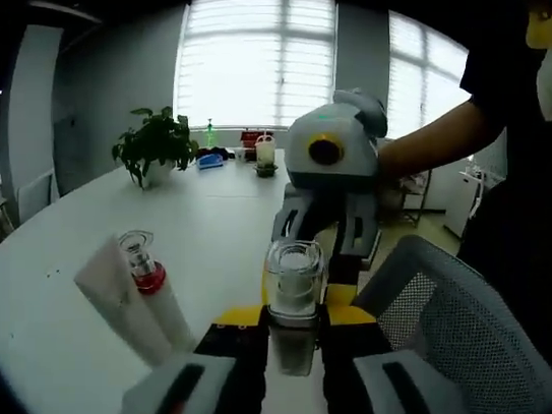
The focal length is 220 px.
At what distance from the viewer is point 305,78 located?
205.8 cm

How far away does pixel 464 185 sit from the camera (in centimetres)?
179.6

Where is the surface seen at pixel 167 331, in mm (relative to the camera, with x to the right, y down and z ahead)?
(-121, 133, 184)

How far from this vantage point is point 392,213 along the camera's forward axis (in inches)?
99.49

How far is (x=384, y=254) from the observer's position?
5.641ft

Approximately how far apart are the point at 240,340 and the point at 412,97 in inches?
118.31

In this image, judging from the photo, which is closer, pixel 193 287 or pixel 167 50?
pixel 193 287

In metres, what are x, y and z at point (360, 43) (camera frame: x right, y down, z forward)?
(0.937, -1.911, 1.814)

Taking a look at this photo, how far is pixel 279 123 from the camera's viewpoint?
225.9 cm

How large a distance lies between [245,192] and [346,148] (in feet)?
2.12

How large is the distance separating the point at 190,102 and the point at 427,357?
2635 mm

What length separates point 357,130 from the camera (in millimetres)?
139

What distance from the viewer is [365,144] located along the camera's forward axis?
143 mm

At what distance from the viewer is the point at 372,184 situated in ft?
0.54

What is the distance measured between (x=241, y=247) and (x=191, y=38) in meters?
2.61

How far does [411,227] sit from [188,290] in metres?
2.56

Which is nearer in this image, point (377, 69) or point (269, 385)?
point (269, 385)

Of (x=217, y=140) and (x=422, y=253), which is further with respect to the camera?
(x=217, y=140)

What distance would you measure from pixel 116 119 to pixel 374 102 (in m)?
2.96

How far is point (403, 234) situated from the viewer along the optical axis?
202.7cm

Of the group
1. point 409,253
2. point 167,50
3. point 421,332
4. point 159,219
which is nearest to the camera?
point 421,332

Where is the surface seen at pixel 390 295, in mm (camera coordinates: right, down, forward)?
(146, 114, 231)

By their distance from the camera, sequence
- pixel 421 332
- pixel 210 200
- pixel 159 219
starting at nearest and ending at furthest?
1. pixel 421 332
2. pixel 159 219
3. pixel 210 200
